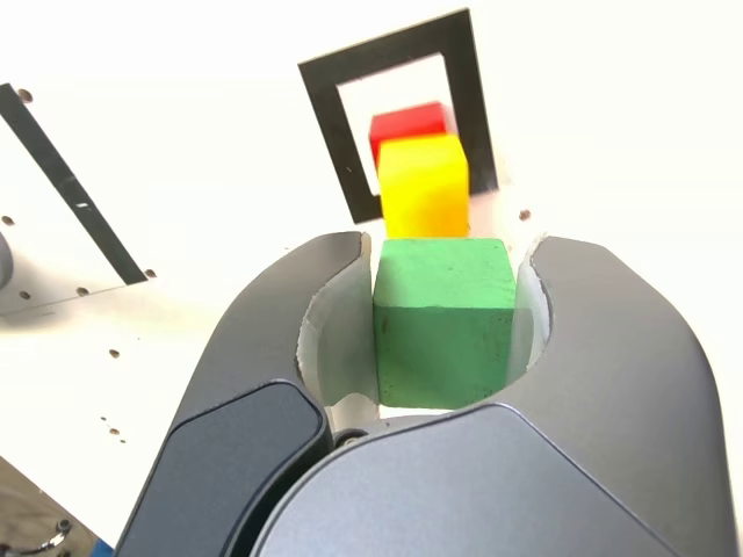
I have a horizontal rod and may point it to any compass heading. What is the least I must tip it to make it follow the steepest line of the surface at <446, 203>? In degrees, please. 1 degree
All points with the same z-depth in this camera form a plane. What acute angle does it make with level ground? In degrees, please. 34 degrees
